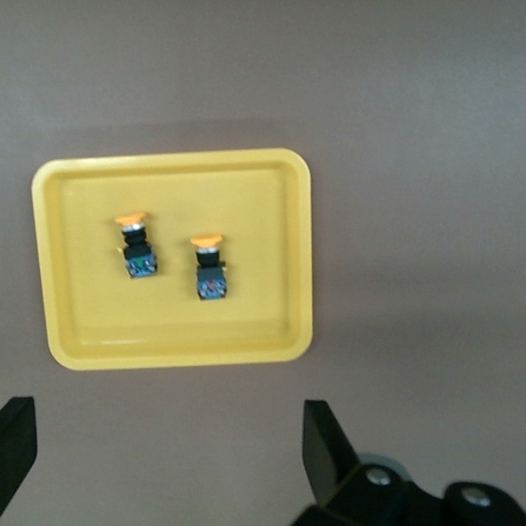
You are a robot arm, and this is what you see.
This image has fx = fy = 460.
- Please find the distance between the yellow-orange cap at column 208, row 240 and the gripper's fingertips. Use cm. Number only.
= 40.8
